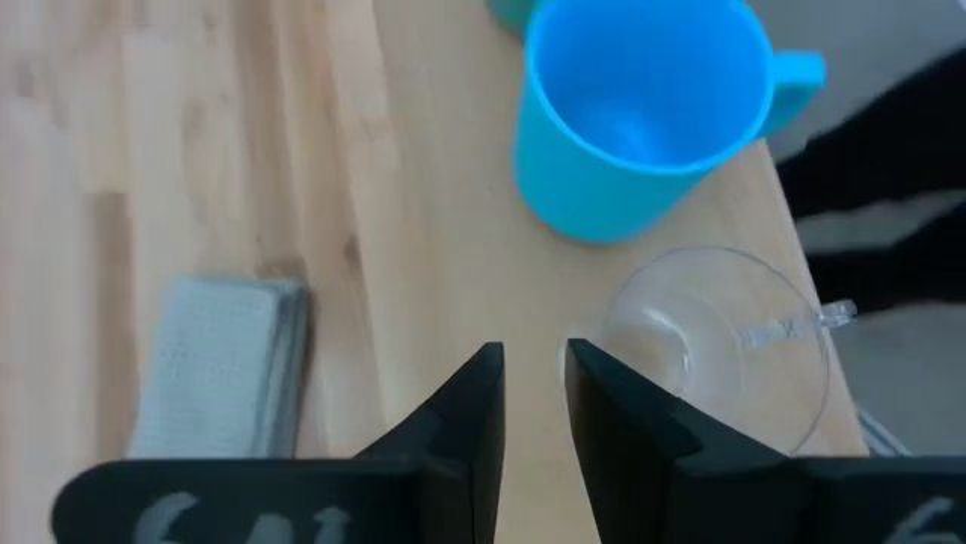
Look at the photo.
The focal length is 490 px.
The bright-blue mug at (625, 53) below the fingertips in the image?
no
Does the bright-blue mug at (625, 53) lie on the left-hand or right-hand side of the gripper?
right
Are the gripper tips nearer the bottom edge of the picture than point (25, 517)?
no
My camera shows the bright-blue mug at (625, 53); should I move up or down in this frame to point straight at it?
up
